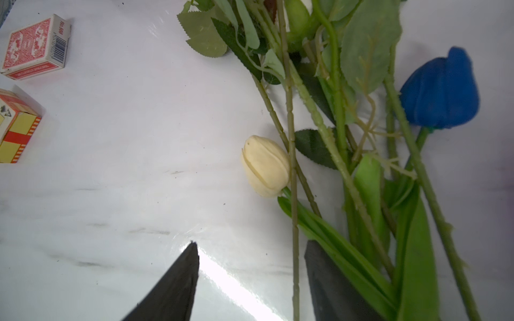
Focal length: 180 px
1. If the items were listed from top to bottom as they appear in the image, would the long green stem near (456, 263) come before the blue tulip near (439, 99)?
no
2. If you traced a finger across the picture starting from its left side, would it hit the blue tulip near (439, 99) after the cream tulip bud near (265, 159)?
yes
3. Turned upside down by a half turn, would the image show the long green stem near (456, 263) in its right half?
no
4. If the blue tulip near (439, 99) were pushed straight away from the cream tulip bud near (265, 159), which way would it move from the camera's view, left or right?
right
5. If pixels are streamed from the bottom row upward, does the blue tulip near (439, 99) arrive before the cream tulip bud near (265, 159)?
no
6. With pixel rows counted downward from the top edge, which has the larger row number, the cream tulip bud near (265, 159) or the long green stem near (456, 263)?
the long green stem
